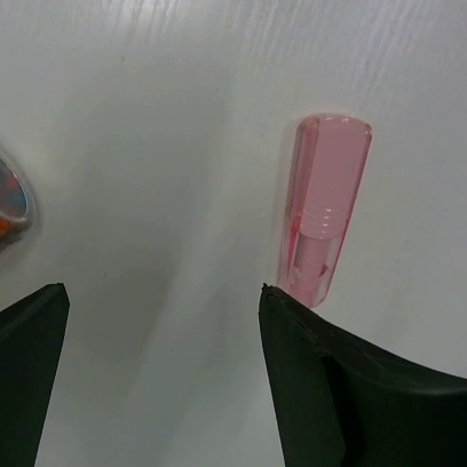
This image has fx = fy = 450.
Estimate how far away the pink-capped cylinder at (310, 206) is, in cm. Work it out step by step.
Actual span ≈ 2.6 cm
Edges: (287, 200), (349, 217)
Span in pixels = √((349 − 287)² + (217 − 200)²) = 64 px
Distance = focal length × actual span ÷ span in pixels = 450 × 2.6 ÷ 64 = 18.3 cm
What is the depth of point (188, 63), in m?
0.168
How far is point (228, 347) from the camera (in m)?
0.217
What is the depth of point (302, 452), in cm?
10.0
